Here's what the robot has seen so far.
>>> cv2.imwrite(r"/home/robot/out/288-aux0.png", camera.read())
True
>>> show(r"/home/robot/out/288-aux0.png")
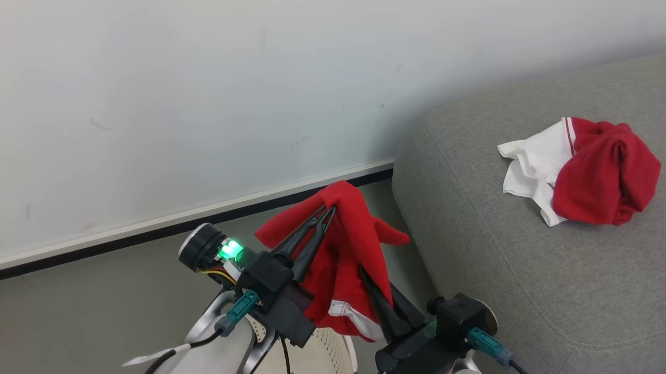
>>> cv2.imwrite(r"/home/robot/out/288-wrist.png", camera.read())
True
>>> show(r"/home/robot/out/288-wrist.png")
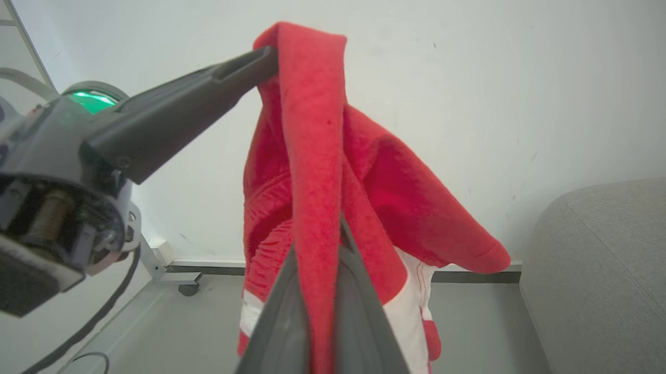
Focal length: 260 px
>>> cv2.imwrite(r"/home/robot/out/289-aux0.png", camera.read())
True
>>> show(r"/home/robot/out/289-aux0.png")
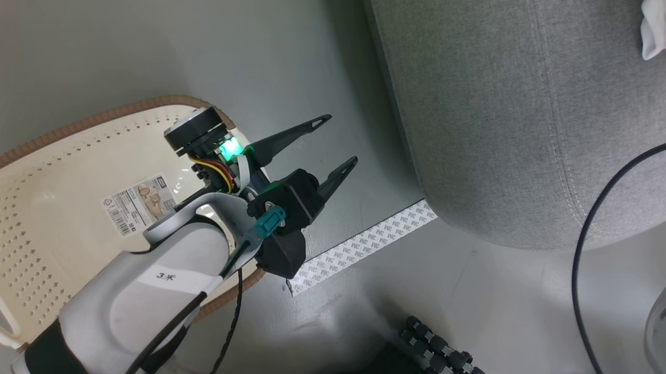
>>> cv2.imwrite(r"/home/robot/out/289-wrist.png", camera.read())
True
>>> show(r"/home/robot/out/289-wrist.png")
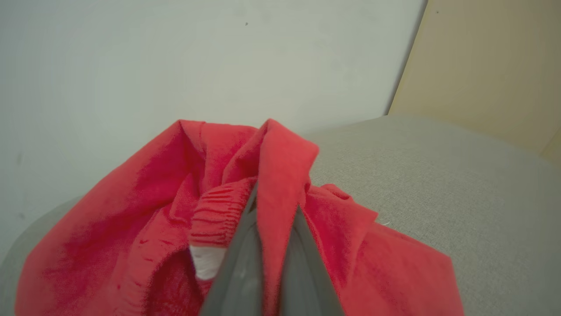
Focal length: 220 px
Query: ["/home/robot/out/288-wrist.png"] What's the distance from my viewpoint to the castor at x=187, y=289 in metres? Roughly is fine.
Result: 0.85 m.
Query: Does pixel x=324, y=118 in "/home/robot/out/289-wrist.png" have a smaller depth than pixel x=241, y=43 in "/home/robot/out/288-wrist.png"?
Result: No.
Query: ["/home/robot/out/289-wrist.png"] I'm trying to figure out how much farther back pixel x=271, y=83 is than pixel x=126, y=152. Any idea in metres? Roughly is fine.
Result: 0.13 m.
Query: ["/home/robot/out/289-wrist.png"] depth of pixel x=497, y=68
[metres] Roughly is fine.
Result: 0.53 m.
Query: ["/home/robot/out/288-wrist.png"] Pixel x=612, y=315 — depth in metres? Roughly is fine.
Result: 0.26 m.
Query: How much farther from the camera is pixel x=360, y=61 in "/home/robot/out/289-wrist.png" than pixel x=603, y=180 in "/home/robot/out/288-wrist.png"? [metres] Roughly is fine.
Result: 0.16 m.
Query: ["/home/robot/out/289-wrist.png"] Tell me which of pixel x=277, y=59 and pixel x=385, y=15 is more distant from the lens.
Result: Pixel x=385, y=15.
